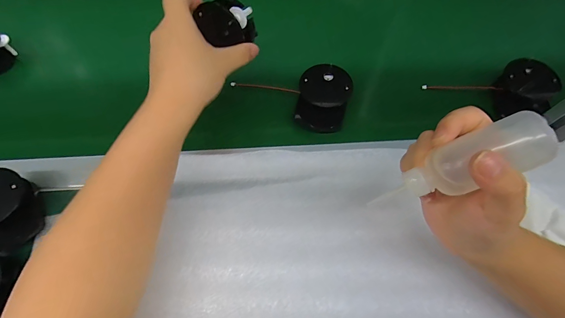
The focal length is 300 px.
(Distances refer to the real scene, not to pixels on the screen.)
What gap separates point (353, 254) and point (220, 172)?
0.549 ft

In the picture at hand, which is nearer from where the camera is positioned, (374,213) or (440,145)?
(440,145)

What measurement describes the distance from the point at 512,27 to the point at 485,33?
0.241ft

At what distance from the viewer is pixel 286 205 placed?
1.049 ft

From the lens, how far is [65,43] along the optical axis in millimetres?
957

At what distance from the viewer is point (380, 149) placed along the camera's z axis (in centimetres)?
34.2

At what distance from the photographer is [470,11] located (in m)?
0.626

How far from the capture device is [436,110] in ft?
2.181

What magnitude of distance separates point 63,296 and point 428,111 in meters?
0.718

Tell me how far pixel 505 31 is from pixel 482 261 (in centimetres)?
50.4

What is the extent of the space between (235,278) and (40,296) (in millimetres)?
152

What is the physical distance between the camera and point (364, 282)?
0.292m

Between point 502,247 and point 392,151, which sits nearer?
point 502,247

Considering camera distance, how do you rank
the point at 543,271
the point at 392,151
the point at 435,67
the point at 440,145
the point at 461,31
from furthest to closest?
1. the point at 435,67
2. the point at 461,31
3. the point at 392,151
4. the point at 543,271
5. the point at 440,145

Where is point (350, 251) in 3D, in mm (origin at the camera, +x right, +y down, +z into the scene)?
(67, 92, 302)

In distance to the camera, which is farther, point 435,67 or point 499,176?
point 435,67

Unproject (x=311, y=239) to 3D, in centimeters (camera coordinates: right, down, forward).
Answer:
(3.0, 8.1, 30.6)

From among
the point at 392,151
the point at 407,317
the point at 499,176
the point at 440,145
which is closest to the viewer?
the point at 499,176

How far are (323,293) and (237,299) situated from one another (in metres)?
0.082

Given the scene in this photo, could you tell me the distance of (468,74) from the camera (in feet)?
2.142

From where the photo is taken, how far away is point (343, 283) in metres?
0.292

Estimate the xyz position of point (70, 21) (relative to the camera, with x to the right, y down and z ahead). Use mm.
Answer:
(-662, -429, 947)

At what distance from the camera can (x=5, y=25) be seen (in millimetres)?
833
